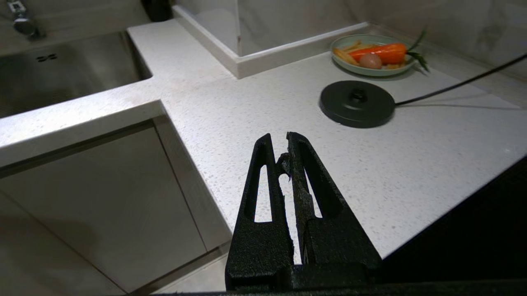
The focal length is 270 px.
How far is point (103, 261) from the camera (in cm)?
81.2
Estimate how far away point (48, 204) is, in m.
0.60
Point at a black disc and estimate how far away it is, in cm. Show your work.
Position in the image: (357, 104)
Opposite edges: (320, 100), (394, 108)
Span in pixels = √((394 − 320)² + (108 − 100)²) = 74 px
True span ≈ 13.8 cm
Distance = focal length × true span / span in pixels = 270 × 13.8 / 74 = 50.4 cm
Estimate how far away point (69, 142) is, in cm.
52.4
